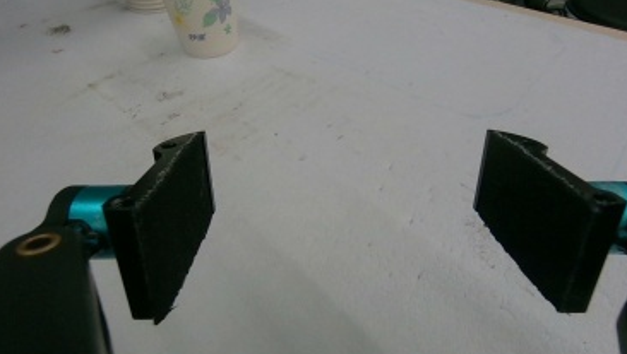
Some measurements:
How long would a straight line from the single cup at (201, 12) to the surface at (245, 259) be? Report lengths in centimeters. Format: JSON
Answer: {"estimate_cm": 22.2}
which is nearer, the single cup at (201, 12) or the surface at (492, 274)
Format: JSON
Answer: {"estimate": "surface at (492, 274)"}
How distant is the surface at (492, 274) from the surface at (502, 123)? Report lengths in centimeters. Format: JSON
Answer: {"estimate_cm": 12.3}
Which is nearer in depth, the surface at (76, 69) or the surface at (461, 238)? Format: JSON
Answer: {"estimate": "surface at (461, 238)"}
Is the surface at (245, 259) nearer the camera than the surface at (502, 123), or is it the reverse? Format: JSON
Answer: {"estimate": "surface at (245, 259)"}
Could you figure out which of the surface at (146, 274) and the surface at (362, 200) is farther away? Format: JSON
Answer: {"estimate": "surface at (362, 200)"}
